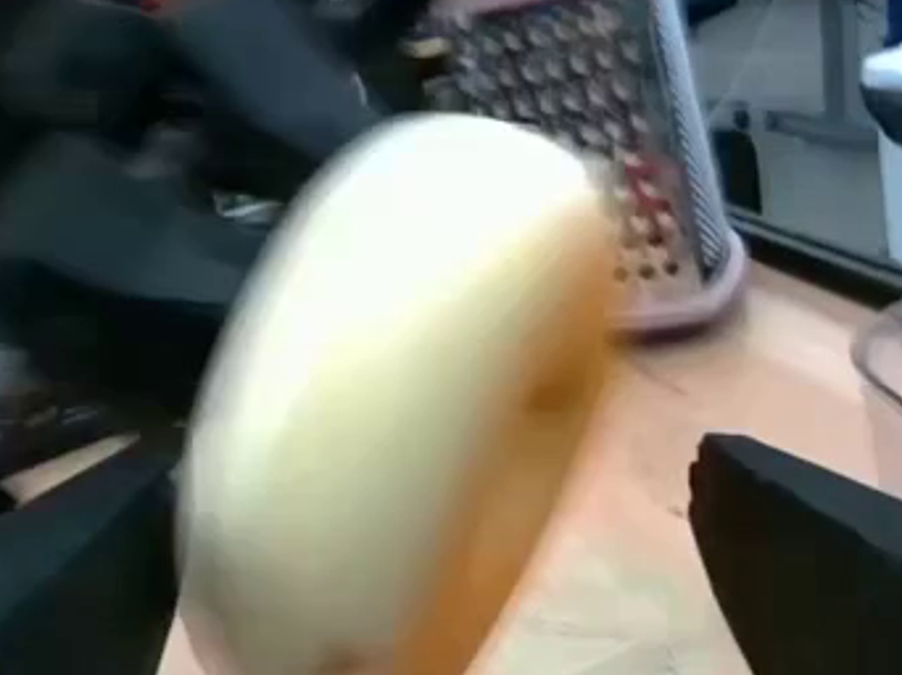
The off-center distance of the metal grater from the gripper centerline is 9 centimetres to the right.
The approach depth from the fingertips to the metal grater is about 35 centimetres.
In the camera picture, the jaws need to travel toward the metal grater by going up.
From the end effector fingertips to the pale doughnut it is 2 centimetres.
